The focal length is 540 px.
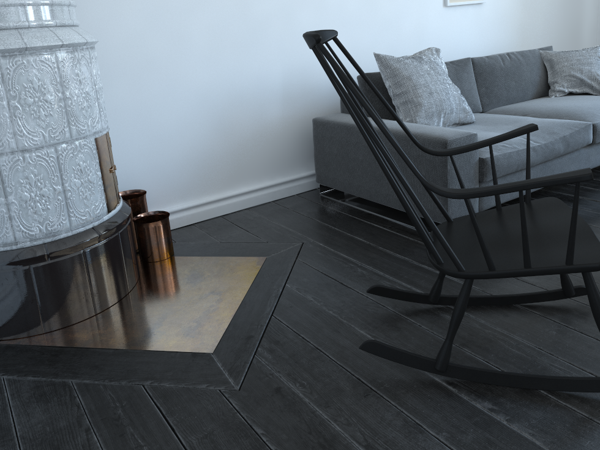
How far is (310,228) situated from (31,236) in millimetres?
1344

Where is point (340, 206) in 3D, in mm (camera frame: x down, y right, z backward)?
(-110, 230, -3103)

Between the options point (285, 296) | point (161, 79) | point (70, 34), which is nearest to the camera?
point (70, 34)

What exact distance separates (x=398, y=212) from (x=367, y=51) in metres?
1.18

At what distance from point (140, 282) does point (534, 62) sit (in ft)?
10.2

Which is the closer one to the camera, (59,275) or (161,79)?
(59,275)

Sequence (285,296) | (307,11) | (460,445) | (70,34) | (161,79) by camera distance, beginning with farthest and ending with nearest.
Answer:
1. (307,11)
2. (161,79)
3. (285,296)
4. (70,34)
5. (460,445)

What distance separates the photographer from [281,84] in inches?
123

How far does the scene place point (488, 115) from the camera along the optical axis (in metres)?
3.29

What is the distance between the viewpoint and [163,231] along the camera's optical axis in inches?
99.9

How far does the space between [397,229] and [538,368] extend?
117 centimetres

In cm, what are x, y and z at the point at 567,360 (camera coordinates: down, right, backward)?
(40, 79, -166)

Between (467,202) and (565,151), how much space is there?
1779mm

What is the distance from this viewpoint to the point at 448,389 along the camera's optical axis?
1.59 meters

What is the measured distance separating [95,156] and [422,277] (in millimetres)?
1377

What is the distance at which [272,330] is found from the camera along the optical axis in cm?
194

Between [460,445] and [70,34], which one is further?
[70,34]

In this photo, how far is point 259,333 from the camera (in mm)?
1926

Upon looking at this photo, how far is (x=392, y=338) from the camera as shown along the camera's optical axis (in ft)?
6.02

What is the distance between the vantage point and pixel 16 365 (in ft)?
6.12

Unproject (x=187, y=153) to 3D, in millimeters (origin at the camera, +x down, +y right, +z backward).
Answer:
(-389, -615, -2904)

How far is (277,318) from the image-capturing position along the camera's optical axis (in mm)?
2017

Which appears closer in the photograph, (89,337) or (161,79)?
(89,337)
